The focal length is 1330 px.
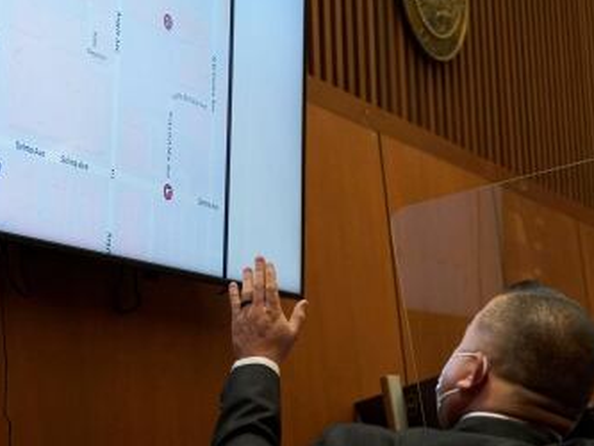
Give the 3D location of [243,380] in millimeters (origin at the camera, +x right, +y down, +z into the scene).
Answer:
(-86, 253, 2155)

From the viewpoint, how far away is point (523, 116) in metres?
5.66

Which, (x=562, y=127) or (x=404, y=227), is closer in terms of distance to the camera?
(x=404, y=227)

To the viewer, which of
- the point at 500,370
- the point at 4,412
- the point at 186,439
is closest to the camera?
the point at 500,370

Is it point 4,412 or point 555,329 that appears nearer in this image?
point 555,329

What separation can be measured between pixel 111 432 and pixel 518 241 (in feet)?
6.48

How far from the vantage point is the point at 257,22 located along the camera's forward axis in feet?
11.1

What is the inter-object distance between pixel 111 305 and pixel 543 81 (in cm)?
337

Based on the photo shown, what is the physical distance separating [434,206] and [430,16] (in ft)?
3.20

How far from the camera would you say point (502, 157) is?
17.6ft

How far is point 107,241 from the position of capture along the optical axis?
2.80 m

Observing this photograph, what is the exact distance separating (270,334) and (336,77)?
2057 millimetres

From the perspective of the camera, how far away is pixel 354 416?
151 inches

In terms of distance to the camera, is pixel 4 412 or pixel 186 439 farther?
pixel 186 439

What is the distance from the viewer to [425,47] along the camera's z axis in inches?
190

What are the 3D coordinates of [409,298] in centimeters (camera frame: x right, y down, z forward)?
(35, 23, 415)

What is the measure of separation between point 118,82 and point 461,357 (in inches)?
44.2

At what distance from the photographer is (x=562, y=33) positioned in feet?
20.7

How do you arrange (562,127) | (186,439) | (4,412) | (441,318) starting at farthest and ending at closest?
(562,127) → (441,318) → (186,439) → (4,412)

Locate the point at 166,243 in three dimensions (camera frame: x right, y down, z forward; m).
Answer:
(-0.29, 0.05, 2.96)

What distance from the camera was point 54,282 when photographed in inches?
114

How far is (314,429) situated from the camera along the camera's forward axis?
3657 mm

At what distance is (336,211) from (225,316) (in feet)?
2.33
